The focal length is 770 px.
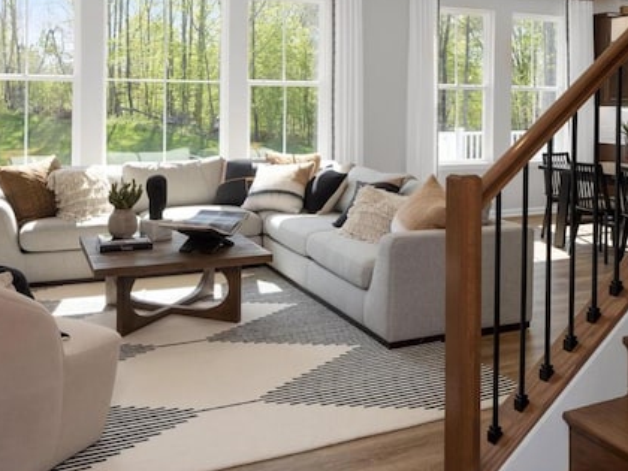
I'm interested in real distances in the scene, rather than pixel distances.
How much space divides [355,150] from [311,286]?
300 centimetres

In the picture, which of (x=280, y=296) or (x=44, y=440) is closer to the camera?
(x=44, y=440)

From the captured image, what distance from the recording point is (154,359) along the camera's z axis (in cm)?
410

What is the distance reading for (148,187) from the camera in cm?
517

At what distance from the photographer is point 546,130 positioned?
6.97 feet

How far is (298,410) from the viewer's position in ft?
11.0

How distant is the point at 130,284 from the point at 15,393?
6.59 feet

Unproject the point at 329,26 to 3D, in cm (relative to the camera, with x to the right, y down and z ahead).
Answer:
(16, -214, 789)

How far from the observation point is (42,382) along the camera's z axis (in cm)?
259

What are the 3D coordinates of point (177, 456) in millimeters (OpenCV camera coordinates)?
(-516, 837, 2911)

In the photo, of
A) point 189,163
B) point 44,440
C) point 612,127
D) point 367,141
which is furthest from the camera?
point 612,127

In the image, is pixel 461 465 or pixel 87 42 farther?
pixel 87 42

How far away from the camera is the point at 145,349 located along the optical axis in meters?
4.28

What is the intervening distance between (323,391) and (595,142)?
1.78m

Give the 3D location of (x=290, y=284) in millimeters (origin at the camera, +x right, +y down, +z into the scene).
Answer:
(-174, 376, 5848)

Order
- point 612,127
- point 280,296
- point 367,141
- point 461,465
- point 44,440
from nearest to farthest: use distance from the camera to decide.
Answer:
point 461,465 → point 44,440 → point 280,296 → point 367,141 → point 612,127

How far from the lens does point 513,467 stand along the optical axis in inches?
83.3

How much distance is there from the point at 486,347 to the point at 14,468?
2506 millimetres

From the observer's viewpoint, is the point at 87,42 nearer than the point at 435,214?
No

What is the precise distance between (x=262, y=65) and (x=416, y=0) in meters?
1.87

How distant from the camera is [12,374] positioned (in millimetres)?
2508

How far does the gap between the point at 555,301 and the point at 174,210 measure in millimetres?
3173

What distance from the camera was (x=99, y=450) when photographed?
2.97 meters
